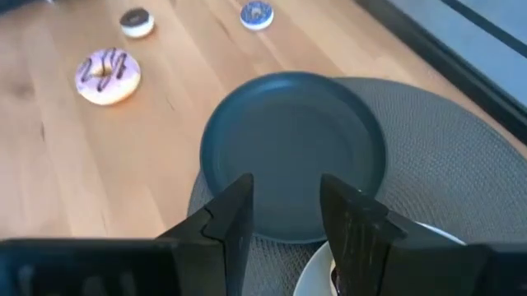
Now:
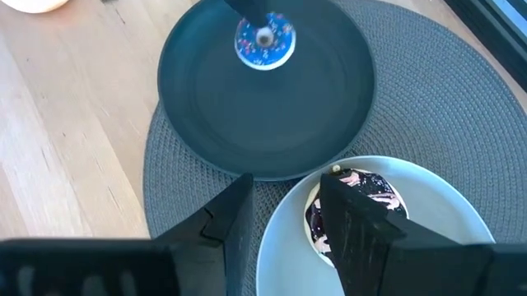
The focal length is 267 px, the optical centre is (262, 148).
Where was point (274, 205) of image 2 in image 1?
[302, 267]
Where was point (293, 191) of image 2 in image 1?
[319, 254]
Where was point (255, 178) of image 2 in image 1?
[284, 242]
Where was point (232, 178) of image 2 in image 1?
[263, 241]
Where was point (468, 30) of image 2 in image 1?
[469, 101]
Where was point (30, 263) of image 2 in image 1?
on the gripper
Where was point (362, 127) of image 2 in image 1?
[378, 193]
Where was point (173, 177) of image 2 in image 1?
hidden
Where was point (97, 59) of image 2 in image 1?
[151, 139]
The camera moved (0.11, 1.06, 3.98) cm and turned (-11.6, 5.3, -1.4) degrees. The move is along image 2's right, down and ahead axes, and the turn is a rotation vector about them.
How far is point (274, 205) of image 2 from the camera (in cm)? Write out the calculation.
In image 1: (302, 267)
Lens distortion: small
With the camera's turn undone = (302, 267) rotated by (11.6, -5.3, 1.4) degrees = (273, 207)
Parallax in y = 207 - 205 = 2 px, too small to triangulate
Depth by eye ~ 24.0 cm
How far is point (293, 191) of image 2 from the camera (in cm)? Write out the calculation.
In image 1: (319, 254)
Lens distortion: small
With the camera's turn undone = (319, 254) rotated by (11.6, -5.3, 1.4) degrees = (289, 195)
Parallax in x = 289 - 293 = -4 px, too small to triangulate
Depth by eye ~ 21.9 cm
